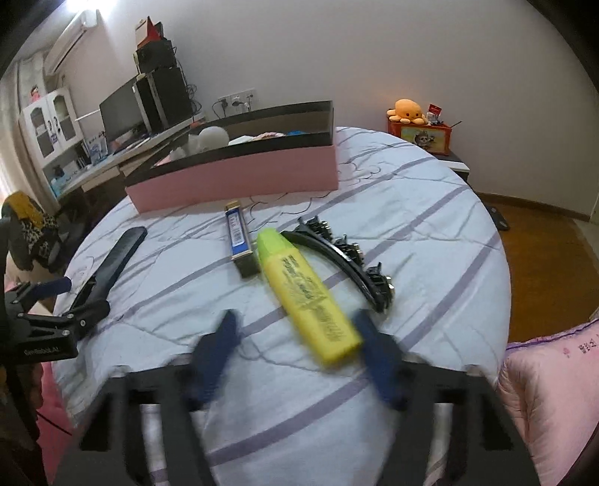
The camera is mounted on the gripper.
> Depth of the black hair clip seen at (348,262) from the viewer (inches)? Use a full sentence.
The photo places the black hair clip seen at (348,262) at a depth of 5.3 inches.
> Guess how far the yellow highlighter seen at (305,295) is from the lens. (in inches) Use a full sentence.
The camera is separated from the yellow highlighter seen at (305,295) by 4.7 inches.
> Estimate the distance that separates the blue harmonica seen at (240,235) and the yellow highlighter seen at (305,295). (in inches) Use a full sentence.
The straight-line distance between the blue harmonica seen at (240,235) and the yellow highlighter seen at (305,295) is 2.8 inches.
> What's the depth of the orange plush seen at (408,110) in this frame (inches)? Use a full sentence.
The camera is separated from the orange plush seen at (408,110) by 33.6 inches.
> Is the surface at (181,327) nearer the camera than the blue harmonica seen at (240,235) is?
yes
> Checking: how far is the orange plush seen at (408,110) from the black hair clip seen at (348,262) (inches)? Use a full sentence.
The black hair clip seen at (348,262) lies at a distance from the orange plush seen at (408,110) of about 44.6 inches.
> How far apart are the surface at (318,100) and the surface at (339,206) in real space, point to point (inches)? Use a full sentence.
The segment joining the surface at (318,100) and the surface at (339,206) has a length of 47.8 inches.
